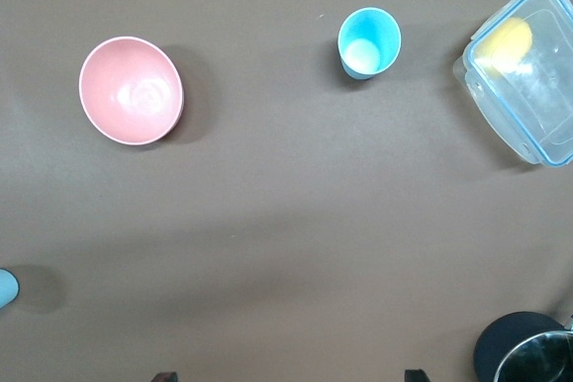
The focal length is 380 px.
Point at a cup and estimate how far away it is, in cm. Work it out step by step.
Position in the image: (370, 32)
Edges: (338, 49), (400, 35)
Span in the image = sqrt((400 - 338)^2 + (49 - 35)^2) = 64 px
Actual span ≈ 8.4 cm
Depth = focal length * actual span / span in the image = 380 * 8.4 / 64 = 49.9 cm
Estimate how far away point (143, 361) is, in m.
0.62
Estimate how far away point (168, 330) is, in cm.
61.1
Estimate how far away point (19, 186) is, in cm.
56.7
